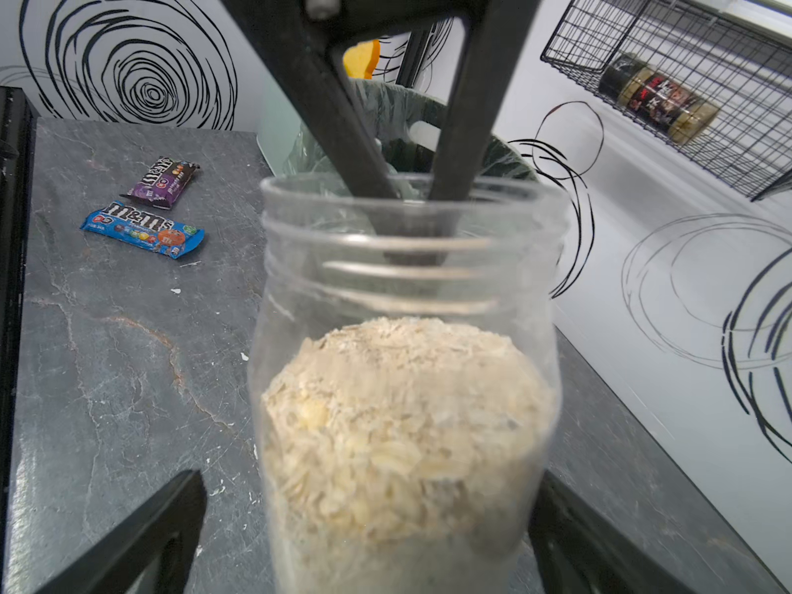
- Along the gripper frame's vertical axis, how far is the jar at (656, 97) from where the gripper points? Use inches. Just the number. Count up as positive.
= 4.1
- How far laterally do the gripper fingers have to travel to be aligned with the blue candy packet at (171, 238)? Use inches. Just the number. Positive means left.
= 9.8
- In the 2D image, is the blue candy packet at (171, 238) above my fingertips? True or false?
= True.
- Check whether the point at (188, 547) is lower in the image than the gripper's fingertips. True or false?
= True.
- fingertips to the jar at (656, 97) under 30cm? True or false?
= False.
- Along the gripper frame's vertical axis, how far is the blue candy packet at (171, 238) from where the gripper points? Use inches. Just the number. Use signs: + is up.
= -1.6
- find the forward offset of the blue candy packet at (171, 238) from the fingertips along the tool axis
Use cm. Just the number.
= 34.4
